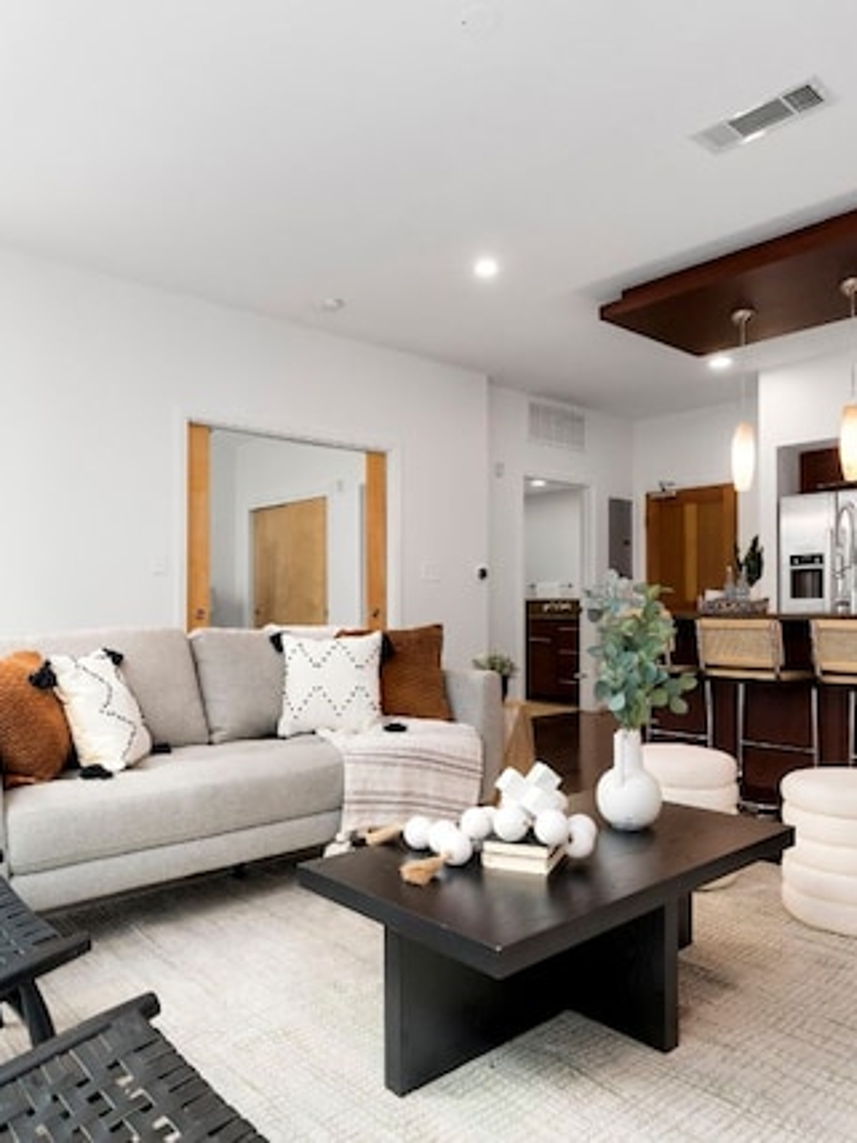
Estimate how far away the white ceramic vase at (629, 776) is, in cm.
219.9
